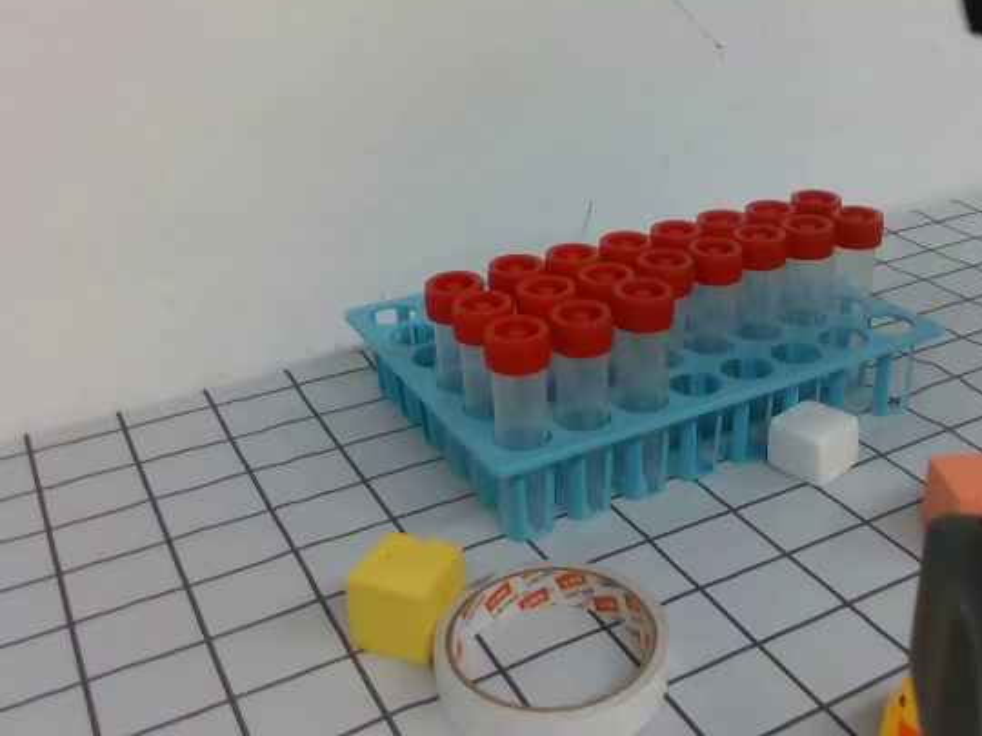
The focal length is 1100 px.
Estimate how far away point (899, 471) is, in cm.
58.9
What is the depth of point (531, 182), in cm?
77.1
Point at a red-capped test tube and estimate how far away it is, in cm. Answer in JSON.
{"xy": [446, 286], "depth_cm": 55.3}
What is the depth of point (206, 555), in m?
0.526
